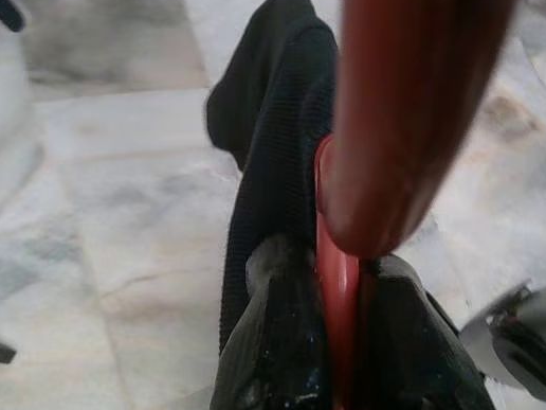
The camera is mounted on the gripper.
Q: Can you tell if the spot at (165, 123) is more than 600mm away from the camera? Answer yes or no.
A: Yes.
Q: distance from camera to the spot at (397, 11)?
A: 51mm.
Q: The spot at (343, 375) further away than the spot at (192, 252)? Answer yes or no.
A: No.
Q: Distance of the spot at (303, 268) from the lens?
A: 75mm.
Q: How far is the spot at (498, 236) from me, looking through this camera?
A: 799mm.
